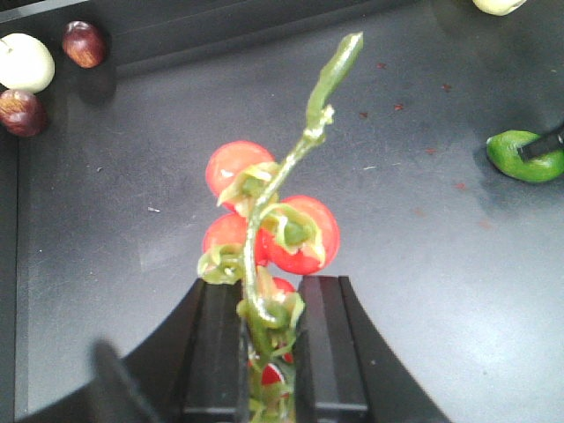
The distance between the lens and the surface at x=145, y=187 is 0.564 m.
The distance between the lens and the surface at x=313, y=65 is 0.634 m.
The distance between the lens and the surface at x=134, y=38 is 0.693 m.
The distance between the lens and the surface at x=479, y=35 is 0.630 m.
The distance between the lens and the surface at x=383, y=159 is 0.548 m.
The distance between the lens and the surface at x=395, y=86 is 0.601 m.
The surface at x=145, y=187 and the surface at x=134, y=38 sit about 0.275 m from each other.
